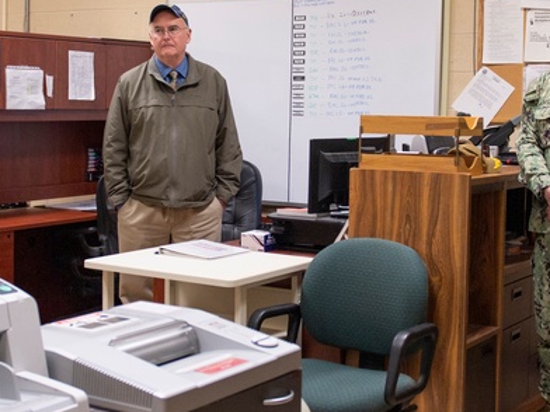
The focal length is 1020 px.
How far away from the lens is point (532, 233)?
389 cm

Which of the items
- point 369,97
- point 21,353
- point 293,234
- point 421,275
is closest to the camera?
point 21,353

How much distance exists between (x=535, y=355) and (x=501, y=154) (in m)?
0.85

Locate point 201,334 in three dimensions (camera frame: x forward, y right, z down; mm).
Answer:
(2106, -149, 262)

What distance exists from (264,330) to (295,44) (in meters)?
2.24

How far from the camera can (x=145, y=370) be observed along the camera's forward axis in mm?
1838

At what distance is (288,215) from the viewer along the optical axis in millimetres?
4027

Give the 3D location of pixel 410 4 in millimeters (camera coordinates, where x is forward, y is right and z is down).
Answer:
(5038, 671, -996)

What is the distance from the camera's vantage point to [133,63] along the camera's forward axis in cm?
590

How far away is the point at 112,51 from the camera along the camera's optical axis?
574 centimetres

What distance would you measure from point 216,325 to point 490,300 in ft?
5.88

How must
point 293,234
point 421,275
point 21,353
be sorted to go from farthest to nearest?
point 293,234
point 421,275
point 21,353

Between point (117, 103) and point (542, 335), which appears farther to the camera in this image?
point (117, 103)

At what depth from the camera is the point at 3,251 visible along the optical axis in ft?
16.0

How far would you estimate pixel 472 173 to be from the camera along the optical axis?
338 cm

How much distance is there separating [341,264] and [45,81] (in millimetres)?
2625

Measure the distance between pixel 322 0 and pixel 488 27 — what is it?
0.93m

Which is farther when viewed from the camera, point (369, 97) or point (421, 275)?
point (369, 97)

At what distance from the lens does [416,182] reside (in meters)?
3.35

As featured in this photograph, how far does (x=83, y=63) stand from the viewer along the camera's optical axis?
5552 mm

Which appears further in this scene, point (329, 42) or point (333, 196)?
point (329, 42)

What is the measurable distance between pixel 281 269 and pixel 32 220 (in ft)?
6.84

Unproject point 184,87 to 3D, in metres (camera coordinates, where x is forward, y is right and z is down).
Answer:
(4.52, -0.39, -0.52)
